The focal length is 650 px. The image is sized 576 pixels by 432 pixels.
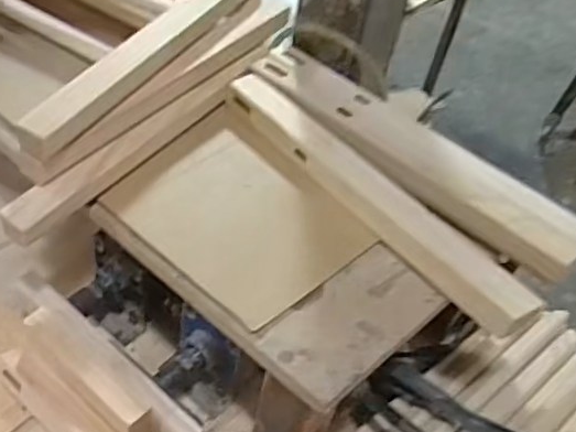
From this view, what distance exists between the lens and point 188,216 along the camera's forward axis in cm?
72.3

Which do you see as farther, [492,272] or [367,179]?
[367,179]

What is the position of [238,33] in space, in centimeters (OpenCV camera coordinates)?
(-6.7, -21.8, 84.1)

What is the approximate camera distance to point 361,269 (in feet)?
2.25

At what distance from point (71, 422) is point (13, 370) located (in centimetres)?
9.5

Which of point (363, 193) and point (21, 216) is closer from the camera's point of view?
point (21, 216)

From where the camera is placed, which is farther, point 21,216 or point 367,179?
point 367,179

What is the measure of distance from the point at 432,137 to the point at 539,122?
6.134ft

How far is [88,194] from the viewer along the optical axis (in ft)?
2.26

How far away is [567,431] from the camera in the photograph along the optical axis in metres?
0.73

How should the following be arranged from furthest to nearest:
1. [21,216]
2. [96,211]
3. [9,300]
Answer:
[9,300] > [96,211] > [21,216]

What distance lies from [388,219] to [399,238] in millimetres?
25

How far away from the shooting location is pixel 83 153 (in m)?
0.67

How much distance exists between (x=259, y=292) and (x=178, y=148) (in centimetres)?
21.8

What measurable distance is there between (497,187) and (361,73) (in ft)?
0.75

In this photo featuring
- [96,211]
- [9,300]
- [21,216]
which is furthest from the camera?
[9,300]

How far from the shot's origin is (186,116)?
0.79m

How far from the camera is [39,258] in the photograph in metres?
0.89

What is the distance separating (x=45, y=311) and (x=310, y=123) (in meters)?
0.36

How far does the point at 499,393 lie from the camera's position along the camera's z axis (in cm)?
76.3

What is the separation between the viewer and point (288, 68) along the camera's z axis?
0.84 meters

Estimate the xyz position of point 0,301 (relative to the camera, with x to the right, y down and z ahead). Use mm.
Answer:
(-367, 106, 776)

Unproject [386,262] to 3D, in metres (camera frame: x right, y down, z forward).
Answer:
(0.096, 0.051, 0.694)
